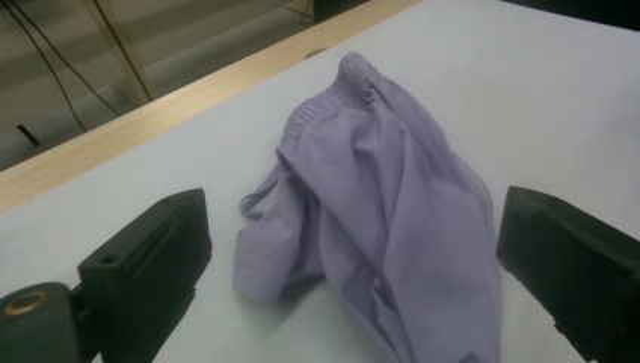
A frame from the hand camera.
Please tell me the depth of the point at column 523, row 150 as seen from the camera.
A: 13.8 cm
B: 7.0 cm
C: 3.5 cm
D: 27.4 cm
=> D
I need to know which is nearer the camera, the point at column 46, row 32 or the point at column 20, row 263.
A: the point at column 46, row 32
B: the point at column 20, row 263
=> B
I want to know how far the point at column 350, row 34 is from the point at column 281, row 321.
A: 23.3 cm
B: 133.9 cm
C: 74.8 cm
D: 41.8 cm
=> D
